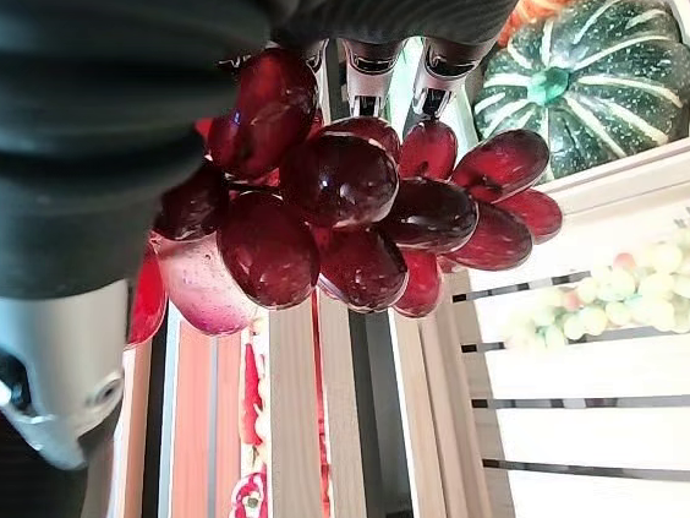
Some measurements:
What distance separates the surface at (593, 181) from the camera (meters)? About 0.388 m
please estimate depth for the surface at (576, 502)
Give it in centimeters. About 45.1 cm
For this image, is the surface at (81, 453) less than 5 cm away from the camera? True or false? False
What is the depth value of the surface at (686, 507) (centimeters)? About 39.0 cm
